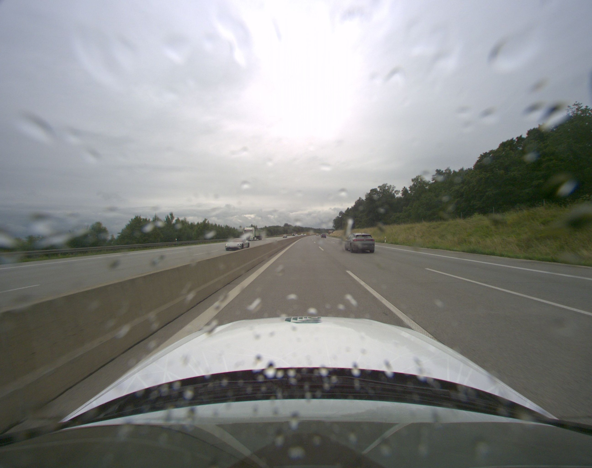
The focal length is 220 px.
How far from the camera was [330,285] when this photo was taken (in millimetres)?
6506

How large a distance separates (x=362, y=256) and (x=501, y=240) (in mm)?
13794

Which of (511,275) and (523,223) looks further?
(523,223)

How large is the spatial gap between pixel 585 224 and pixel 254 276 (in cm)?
2140

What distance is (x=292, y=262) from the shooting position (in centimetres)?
1190

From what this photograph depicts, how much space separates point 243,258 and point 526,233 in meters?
22.4

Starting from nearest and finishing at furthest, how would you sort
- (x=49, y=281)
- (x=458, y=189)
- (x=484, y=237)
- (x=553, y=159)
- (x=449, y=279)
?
1. (x=449, y=279)
2. (x=49, y=281)
3. (x=484, y=237)
4. (x=553, y=159)
5. (x=458, y=189)

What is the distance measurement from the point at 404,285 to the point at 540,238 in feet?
58.3

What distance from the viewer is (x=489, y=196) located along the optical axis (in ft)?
104

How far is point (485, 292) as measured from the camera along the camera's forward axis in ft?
18.1

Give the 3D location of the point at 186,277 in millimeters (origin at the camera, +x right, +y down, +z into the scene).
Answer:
(-2450, 942, 4759)

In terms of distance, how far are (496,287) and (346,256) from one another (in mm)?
9190

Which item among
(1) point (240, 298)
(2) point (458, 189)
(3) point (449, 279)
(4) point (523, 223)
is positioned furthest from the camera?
(2) point (458, 189)

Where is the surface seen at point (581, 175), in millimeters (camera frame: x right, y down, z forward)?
(37118, -7413, 29224)

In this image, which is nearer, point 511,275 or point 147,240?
point 511,275

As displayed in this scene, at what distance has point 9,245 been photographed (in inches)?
1846

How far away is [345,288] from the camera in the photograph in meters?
6.16

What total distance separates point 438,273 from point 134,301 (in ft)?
30.1

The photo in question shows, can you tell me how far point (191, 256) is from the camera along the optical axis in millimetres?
19615

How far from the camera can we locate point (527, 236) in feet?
56.5

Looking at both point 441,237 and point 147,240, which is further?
point 147,240

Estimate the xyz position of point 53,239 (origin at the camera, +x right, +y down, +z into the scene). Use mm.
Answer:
(-56206, 1431, 50490)

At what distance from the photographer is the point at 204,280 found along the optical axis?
5.49 m
